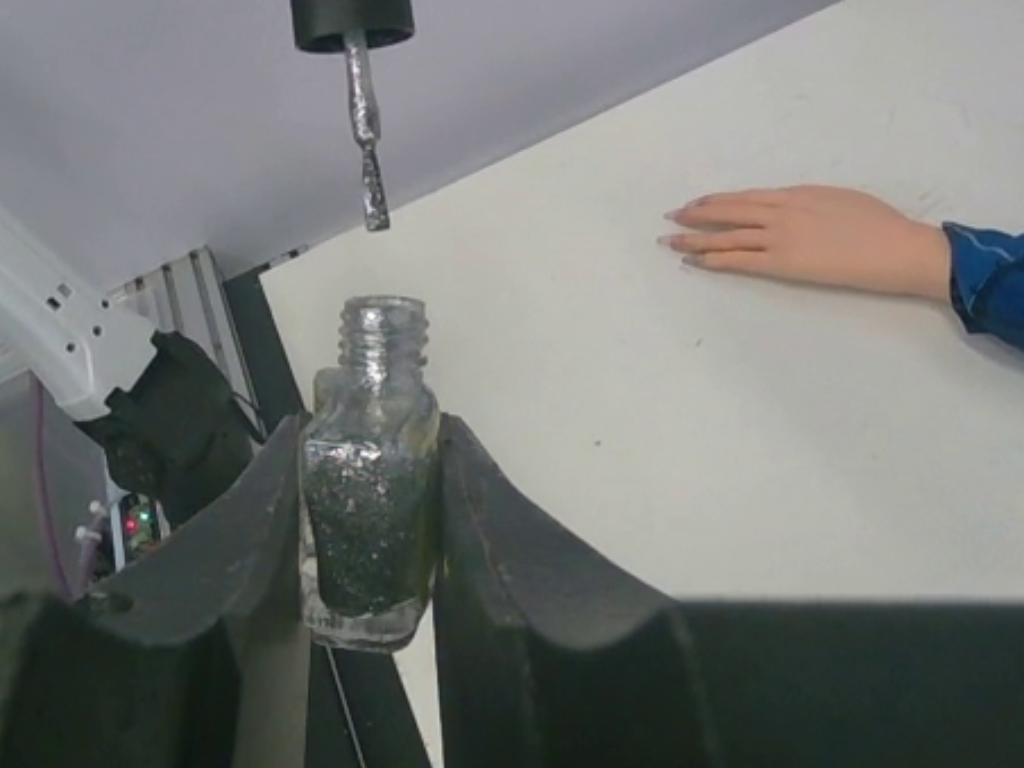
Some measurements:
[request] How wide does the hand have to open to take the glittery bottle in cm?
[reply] 1.7 cm.
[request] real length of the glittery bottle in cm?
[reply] 4.7 cm.
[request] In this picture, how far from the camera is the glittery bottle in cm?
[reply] 11.0 cm.
